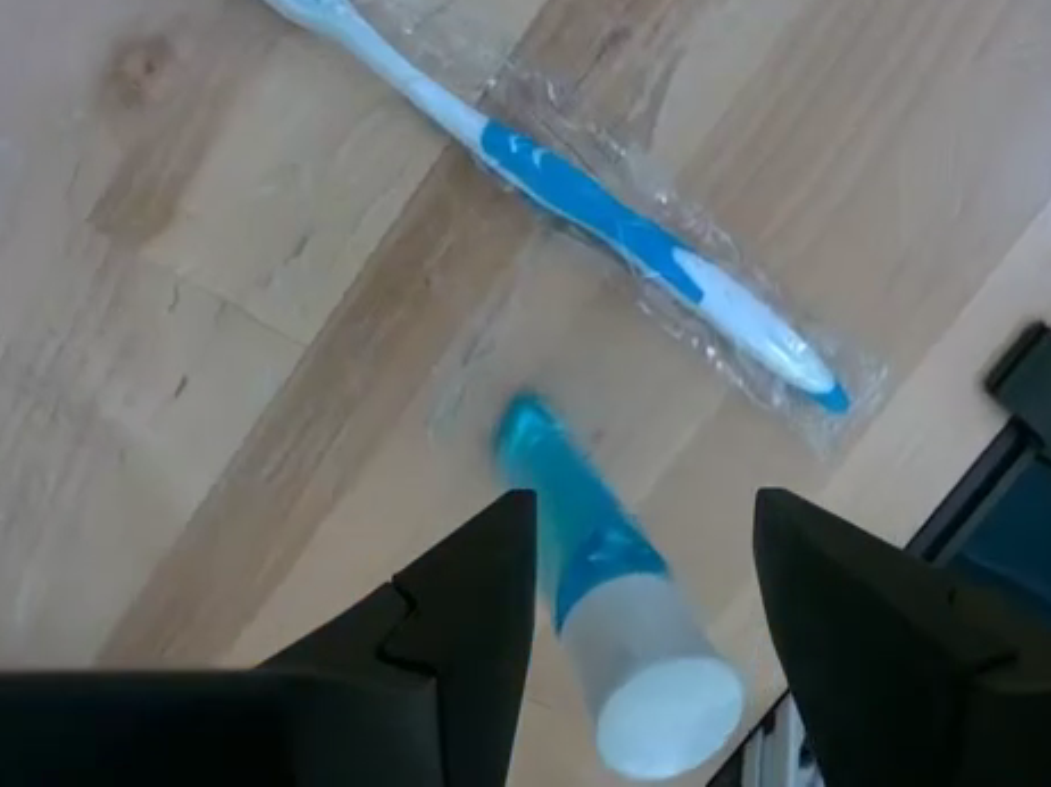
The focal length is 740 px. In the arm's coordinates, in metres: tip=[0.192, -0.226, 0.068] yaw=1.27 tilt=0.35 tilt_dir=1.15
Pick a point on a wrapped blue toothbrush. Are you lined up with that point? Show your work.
Wrapped blue toothbrush: at (569, 196)
Spot straight below the gripper: (516, 360)
Gap right in the picture ≈ 0.011 m
Gap up in the picture ≈ 0.037 m
Picture right, in the arm's axes = (cos(yaw), sin(yaw)) = (cos(1.27), sin(1.27)) = (0.296, 0.955)
Picture up, in the arm's axes = (-sin(yaw), cos(yaw)) = (-0.955, 0.296)
Move = gap right · picture right + gap up · picture up = 0.011 · (0.296, 0.955) + 0.037 · (-0.955, 0.296) = (-0.032, 0.021) m
Target = tip + move = (0.192, -0.226) + (-0.032, 0.021) = (0.160, -0.205) m
Distance to move = √((-0.032)² + 0.021²) = 0.038 m
Lined up (within 0.02 m)? 0.038 ≥ 0.02, so no
